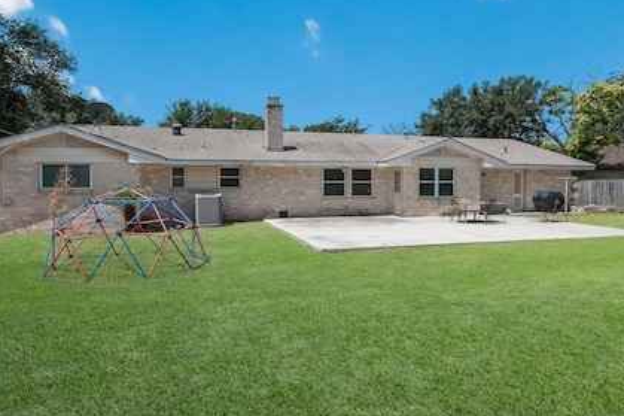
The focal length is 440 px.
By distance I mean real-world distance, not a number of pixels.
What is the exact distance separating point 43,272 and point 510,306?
7.52 metres

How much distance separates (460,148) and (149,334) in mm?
16977

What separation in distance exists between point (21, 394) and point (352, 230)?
1082cm

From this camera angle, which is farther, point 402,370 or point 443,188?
point 443,188

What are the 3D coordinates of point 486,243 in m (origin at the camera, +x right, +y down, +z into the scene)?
(4.27, 0.86, 10.78)

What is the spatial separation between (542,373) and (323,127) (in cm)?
4430

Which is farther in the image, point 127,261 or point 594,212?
point 594,212

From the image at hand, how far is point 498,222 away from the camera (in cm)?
1589

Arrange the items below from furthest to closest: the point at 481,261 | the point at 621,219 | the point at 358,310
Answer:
the point at 621,219, the point at 481,261, the point at 358,310

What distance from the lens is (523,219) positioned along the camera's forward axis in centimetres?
1708

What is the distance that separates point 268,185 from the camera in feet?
60.6

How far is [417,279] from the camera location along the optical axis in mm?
7107

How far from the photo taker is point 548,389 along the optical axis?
336 cm

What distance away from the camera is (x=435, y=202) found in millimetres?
18919

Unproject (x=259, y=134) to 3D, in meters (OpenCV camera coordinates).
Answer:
(-2.56, -3.65, 21.94)

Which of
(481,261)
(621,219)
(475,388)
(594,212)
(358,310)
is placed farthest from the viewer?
(594,212)

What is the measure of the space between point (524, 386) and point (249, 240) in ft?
30.0

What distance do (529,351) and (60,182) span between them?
16.0 meters

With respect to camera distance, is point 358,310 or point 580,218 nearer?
point 358,310

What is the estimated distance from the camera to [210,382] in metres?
3.62

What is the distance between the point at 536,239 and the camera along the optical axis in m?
11.4

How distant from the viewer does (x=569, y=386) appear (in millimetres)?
3398

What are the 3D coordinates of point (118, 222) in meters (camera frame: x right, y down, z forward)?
(-6.50, 0.48, 15.08)
